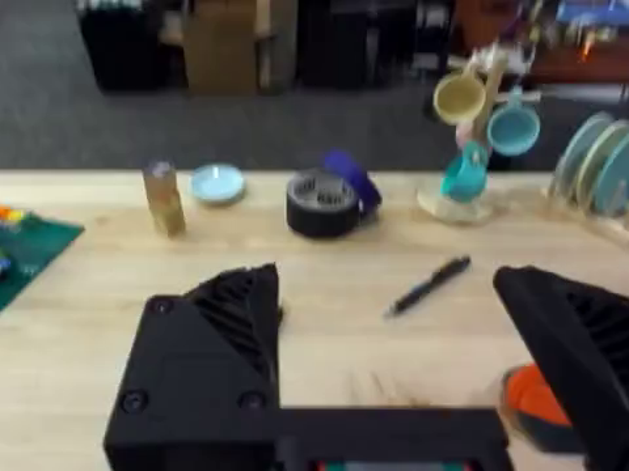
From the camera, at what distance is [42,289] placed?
0.514 meters

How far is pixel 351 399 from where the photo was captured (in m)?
0.429

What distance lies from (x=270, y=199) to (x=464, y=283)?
28.0 cm

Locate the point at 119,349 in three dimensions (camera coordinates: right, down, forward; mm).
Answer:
(-192, 113, 456)

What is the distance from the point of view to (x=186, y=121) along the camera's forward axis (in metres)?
2.833

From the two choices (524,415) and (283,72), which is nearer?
(524,415)

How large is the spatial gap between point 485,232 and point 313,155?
197.3 cm

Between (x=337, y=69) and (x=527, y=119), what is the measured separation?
276.5 centimetres

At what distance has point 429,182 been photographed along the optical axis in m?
0.708

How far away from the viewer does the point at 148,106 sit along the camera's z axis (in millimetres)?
2972

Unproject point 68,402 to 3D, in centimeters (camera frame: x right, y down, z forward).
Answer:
(-21.9, 14.9, 40.9)

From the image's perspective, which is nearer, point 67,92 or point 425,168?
point 425,168

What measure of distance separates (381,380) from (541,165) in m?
2.302

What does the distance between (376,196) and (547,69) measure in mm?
1080

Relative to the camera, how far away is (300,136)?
8.851ft

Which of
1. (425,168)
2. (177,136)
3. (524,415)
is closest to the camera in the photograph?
(524,415)

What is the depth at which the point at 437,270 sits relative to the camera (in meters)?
0.568

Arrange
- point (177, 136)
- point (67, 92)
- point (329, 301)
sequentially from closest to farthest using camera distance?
point (329, 301) < point (177, 136) < point (67, 92)

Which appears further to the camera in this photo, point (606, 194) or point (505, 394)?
point (606, 194)

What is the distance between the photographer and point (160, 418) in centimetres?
9.7

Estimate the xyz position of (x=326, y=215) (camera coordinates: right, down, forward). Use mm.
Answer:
(14, -24, 576)

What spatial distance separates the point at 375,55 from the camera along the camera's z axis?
3236 mm

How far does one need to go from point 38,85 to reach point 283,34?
1.744 meters
